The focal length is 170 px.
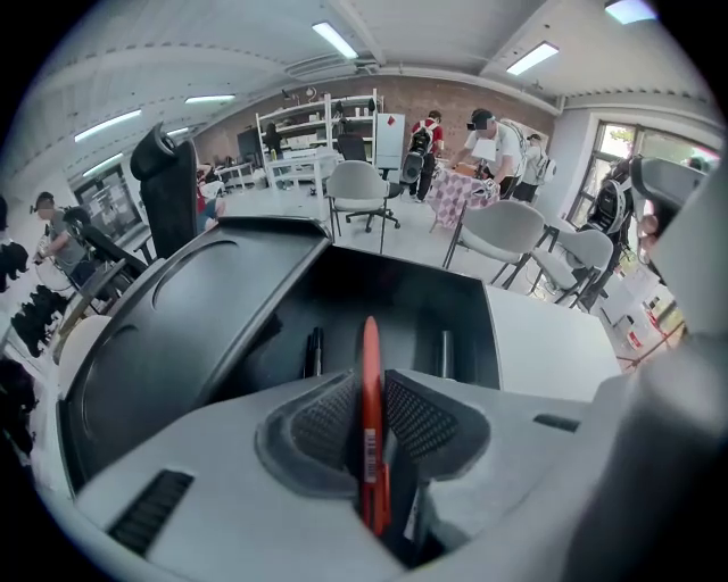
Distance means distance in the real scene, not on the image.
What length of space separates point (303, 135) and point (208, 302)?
4594 millimetres

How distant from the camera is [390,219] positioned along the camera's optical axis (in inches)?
76.83

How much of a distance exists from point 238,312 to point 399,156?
12.674ft

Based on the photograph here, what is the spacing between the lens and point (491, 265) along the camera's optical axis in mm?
1539

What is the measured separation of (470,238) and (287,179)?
2212 millimetres

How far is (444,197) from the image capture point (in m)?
1.42

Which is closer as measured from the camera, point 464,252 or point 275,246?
point 275,246

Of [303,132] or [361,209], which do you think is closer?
[361,209]

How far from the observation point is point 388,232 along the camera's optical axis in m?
1.88

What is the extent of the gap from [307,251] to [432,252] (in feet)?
5.57

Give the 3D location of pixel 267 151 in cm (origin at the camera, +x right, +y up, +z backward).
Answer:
(-243.4, 332.8, -320.5)

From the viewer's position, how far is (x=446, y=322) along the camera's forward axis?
10.69 inches

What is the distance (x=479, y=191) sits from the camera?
122.6cm

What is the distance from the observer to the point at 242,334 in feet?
0.23

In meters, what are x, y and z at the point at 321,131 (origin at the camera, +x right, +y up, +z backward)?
(-0.972, 3.317, -2.831)

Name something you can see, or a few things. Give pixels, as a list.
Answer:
- upright red pen (370, 342)
- open black box (456, 309)

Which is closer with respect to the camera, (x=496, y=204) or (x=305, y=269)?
(x=305, y=269)

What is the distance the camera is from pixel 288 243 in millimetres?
118
